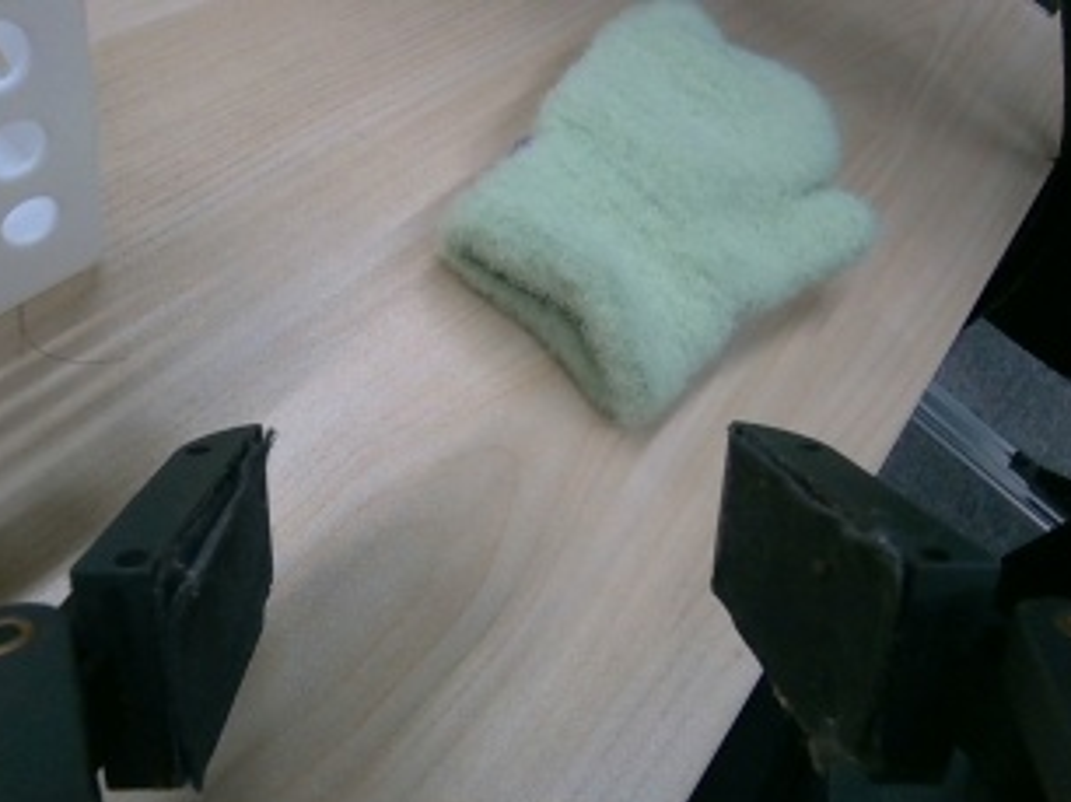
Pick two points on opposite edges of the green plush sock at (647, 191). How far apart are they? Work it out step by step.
Physical size ≈ 7.0 cm
Edges: (551, 100), (769, 307)
Size in the image = √((769 - 551)² + (307 - 100)²) = 301 px
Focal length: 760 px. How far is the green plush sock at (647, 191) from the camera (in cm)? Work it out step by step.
Depth = focal length × physical size / size in the image = 760 × 7.0 / 301 = 17.7 cm
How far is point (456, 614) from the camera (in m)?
0.13
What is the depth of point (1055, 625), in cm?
6.1
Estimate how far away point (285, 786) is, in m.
0.11
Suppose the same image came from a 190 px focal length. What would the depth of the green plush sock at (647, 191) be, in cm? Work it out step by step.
Depth = focal length × physical size / size in the image = 190 × 7.0 / 301 = 4.4 cm
